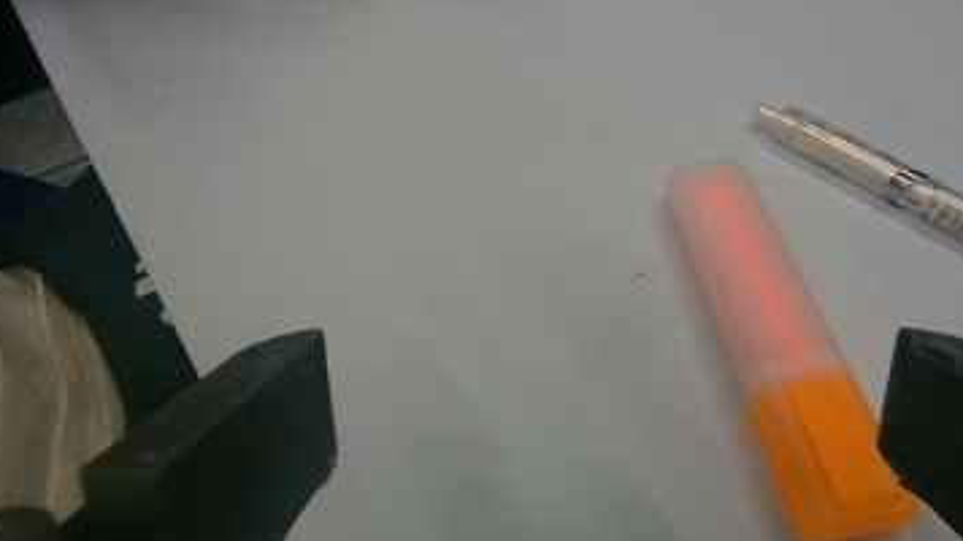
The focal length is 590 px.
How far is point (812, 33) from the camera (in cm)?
24.5
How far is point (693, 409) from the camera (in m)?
0.158
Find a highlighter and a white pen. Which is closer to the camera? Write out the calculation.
Highlighter: at (777, 347), depth ≈ 15.1 cm
White pen: at (956, 217), depth ≈ 18.0 cm
Depths: 15.1 < 18.0
Closer: highlighter
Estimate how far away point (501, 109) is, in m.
0.228
